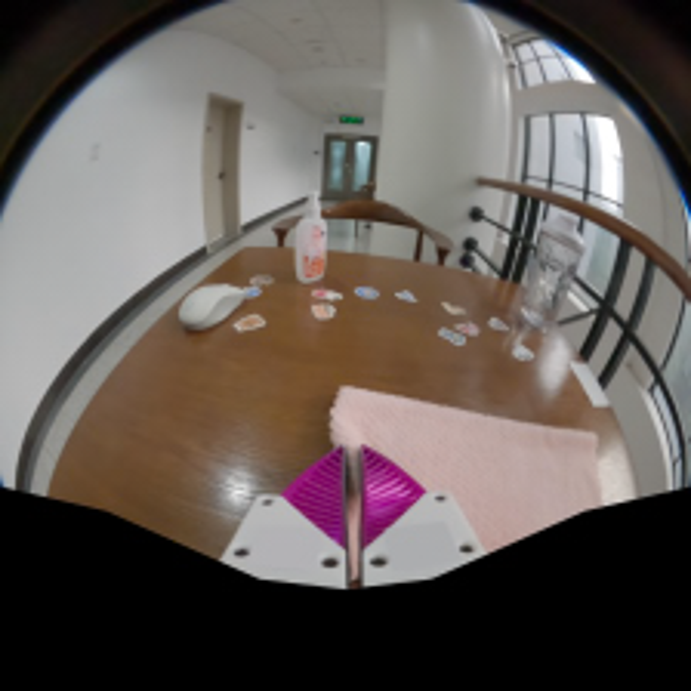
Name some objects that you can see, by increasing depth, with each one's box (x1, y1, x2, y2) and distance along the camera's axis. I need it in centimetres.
- pink cloth: [330, 386, 602, 552]; 16.5 cm
- white computer mouse: [179, 284, 244, 330]; 30.5 cm
- clear plastic bottle: [521, 216, 586, 330]; 31.0 cm
- small colorful sticker: [512, 346, 534, 361]; 32.7 cm
- small colorful sticker: [234, 315, 265, 333]; 33.7 cm
- small colorful sticker: [438, 327, 466, 346]; 34.8 cm
- small colorful sticker: [457, 321, 481, 336]; 36.5 cm
- small colorful sticker: [312, 302, 336, 321]; 36.6 cm
- clear plastic bottle: [296, 191, 327, 284]; 38.7 cm
- wooden chair: [271, 201, 453, 265]; 107.4 cm

